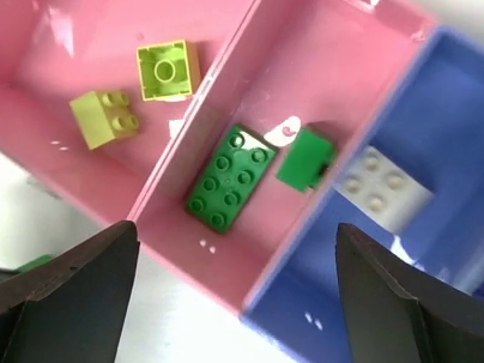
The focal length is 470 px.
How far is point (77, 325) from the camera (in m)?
0.101
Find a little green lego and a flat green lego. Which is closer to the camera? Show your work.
Little green lego: at (307, 156), depth ≈ 25.7 cm
Flat green lego: at (231, 177), depth ≈ 29.1 cm
Depths: 25.7 < 29.1
Answer: little green lego
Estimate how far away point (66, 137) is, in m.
0.305
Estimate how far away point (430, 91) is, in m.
0.267
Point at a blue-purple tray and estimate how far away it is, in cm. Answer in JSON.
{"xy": [470, 140], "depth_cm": 26.5}
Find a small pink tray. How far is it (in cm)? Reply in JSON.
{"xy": [338, 44], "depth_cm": 27.5}
